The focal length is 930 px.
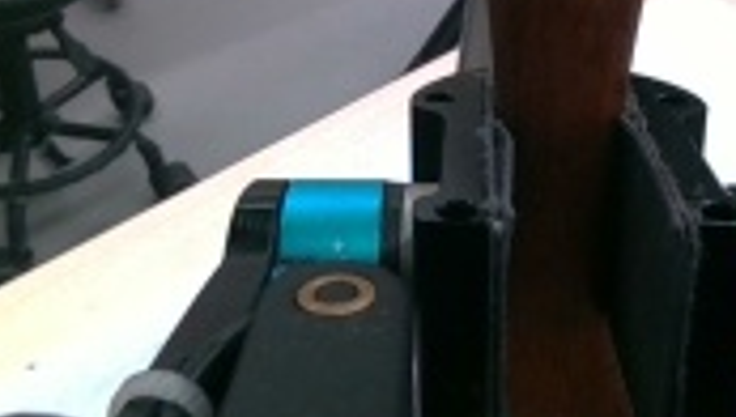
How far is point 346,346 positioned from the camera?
0.212 ft

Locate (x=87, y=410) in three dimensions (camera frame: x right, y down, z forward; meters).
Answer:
(-0.129, 0.092, 0.457)

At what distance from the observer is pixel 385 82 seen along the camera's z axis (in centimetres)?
173.1

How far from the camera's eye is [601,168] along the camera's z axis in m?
0.095

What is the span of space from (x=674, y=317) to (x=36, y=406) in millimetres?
424

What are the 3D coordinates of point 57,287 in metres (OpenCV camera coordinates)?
(-0.160, 0.039, 0.508)

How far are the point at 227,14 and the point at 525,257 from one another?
1.825m

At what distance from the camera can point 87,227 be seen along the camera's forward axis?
1418mm

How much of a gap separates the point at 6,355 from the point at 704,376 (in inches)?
17.71

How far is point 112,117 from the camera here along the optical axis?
1540 millimetres

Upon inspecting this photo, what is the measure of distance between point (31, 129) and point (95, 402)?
0.994 m

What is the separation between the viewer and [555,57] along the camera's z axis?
0.293 ft

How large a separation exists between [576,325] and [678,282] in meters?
0.027

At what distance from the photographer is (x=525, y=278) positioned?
10.1 cm

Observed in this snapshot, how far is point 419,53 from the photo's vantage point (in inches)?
71.13

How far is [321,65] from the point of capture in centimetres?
175.4

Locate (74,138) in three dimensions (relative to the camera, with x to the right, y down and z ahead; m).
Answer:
(-0.425, -0.106, 1.395)

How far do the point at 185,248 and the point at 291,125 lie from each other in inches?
43.50
